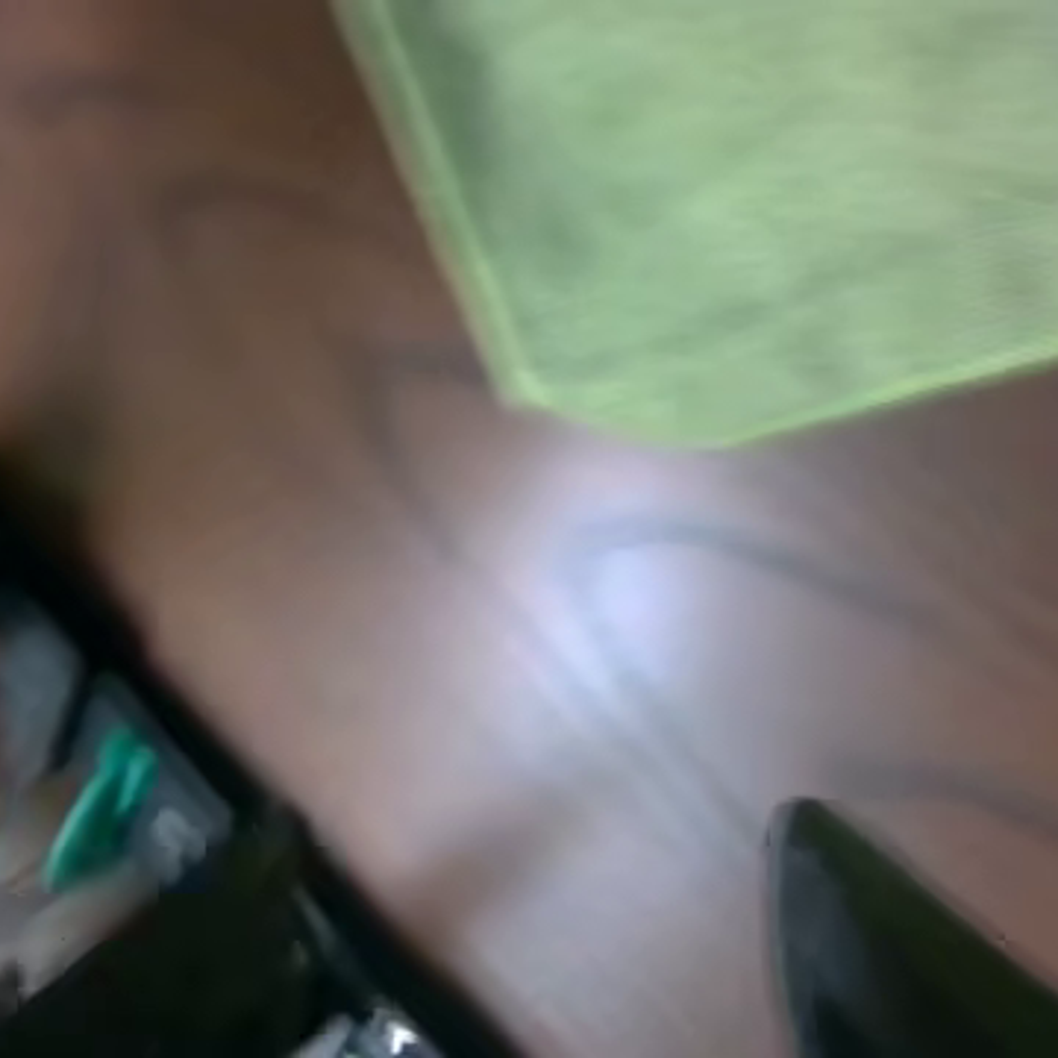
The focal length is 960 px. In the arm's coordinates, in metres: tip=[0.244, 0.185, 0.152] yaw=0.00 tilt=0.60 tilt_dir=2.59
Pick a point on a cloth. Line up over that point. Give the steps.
Cloth: at (921, 177)
Spot straight below the gripper: (869, 593)
Error right in the picture: about 0.007 m
Error up in the picture: about 0.098 m
Picture right, in the arm's axes = (cos(yaw), sin(yaw)) = (cos(0.00), sin(0.00)) = (1.000, 0.000)
Picture up, in the arm's axes = (-sin(yaw), cos(yaw)) = (0.000, 1.000)
Move = error right * picture right + error up * picture up = 0.007 * (1.000, 0.000) + 0.098 * (0.000, 1.000) = (0.007, 0.098) m
New position = tip + move = (0.244, 0.185) + (0.007, 0.098) = (0.251, 0.283) m
Distance to move = sqrt(0.007^2 + 0.098^2) = 0.098 m
Lined up already (within 0.02 m)? 0.098 >= 0.02, so no
